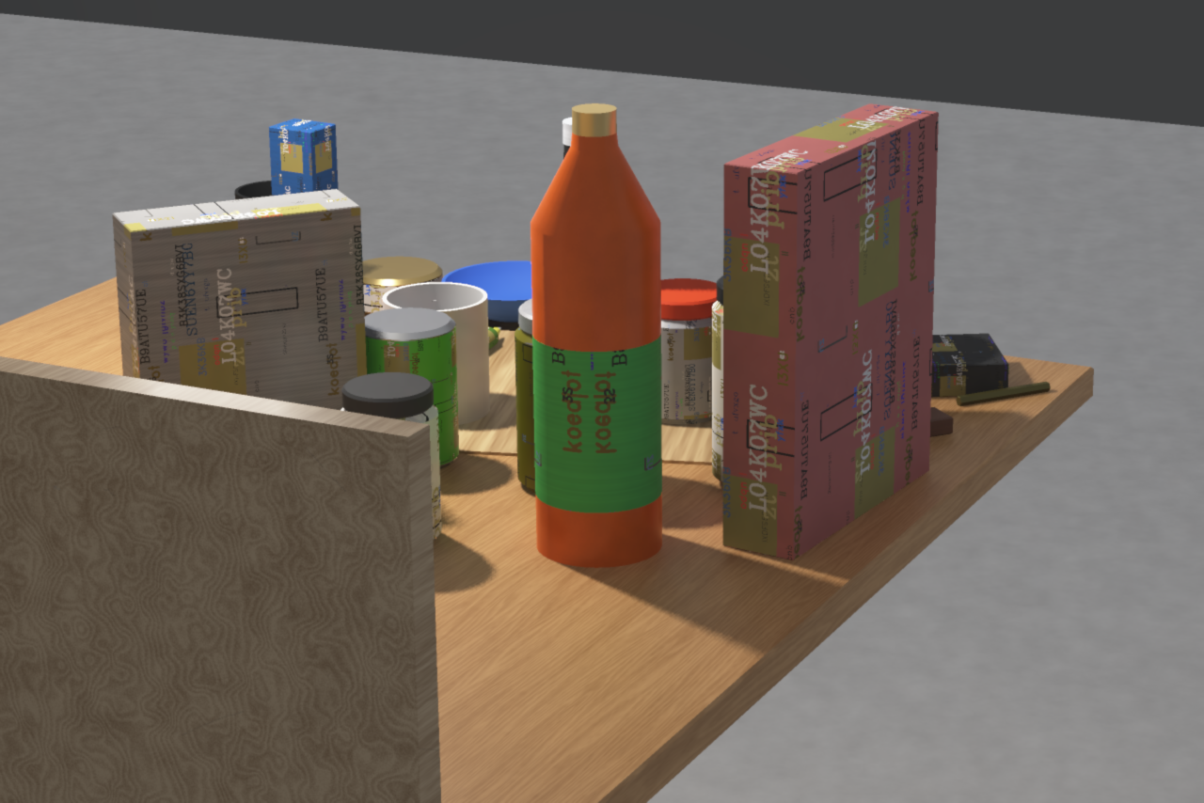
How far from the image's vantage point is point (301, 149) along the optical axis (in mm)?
2450

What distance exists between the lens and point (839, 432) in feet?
6.616

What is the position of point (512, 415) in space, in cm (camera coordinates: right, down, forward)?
(-7.1, 1.1, 228.5)

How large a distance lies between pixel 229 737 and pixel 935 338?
3.451 feet

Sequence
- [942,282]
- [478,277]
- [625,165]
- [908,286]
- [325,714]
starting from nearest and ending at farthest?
[325,714] < [625,165] < [908,286] < [478,277] < [942,282]

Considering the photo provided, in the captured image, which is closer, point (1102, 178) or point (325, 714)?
point (325, 714)

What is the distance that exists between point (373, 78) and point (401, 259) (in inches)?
190.64

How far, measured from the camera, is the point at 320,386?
211.1 cm

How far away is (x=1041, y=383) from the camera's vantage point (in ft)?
7.649

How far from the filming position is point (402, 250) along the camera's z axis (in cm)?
580.0

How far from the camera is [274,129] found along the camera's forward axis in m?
2.459

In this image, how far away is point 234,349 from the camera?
6.814 ft

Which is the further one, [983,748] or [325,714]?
[983,748]

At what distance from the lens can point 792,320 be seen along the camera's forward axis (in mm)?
1934

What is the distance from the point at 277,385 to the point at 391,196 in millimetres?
4145

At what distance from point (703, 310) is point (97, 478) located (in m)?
0.848

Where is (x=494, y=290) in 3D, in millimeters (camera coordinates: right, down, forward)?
(-96, -100, 2589)

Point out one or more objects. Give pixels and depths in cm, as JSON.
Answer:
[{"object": "box", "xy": [827, 325], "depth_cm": 197.4}]
